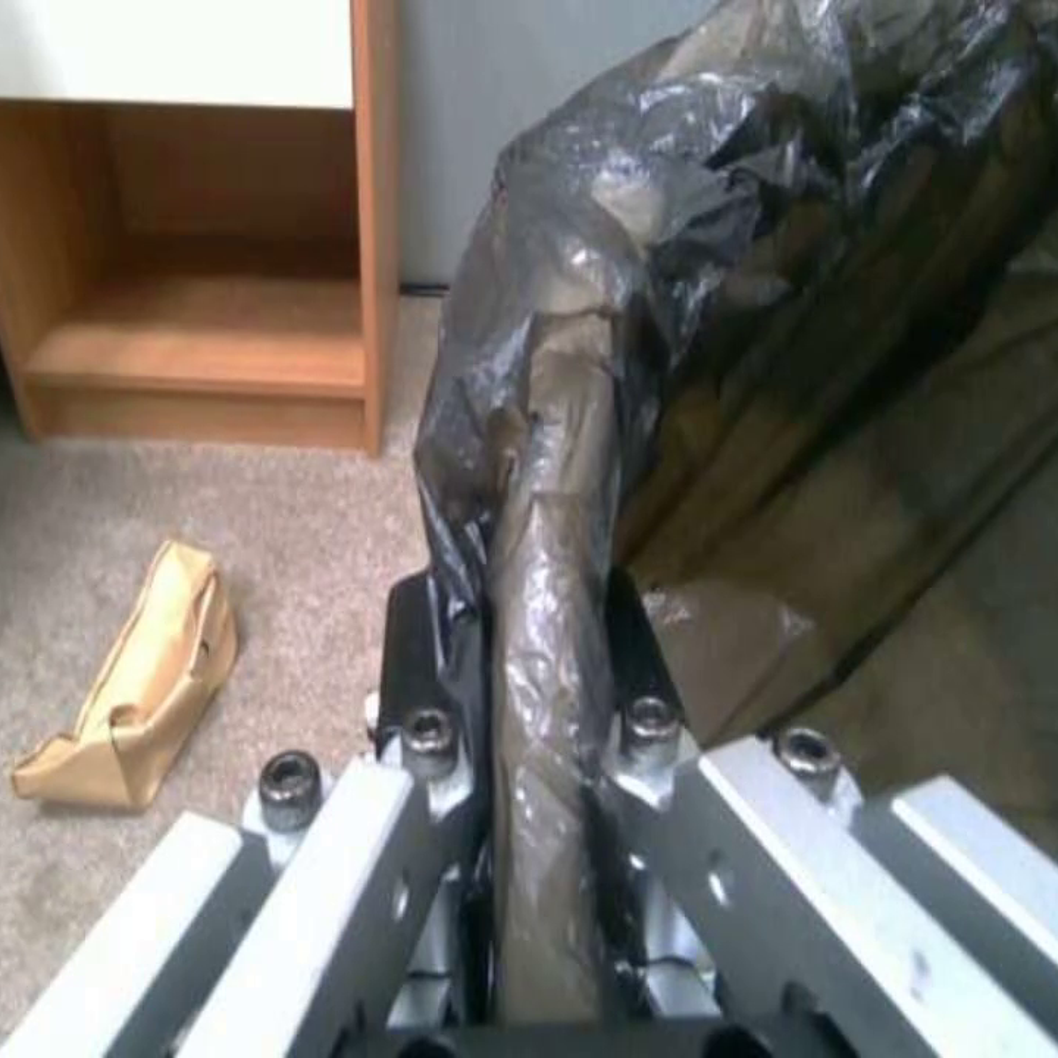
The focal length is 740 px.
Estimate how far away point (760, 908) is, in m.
0.078
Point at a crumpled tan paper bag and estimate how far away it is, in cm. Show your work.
Pixel: (135, 685)
Endpoints: (102, 667), (195, 728)
Apparent span = sqrt((195 - 102)**2 + (728 - 667)**2) = 111 px
Actual span ~ 7.7 cm
Distance from the camera = focal length * actual span / apparent span = 740 * 7.7 / 111 = 51.3 cm
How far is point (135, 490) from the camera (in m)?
0.740
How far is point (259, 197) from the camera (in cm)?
96.2
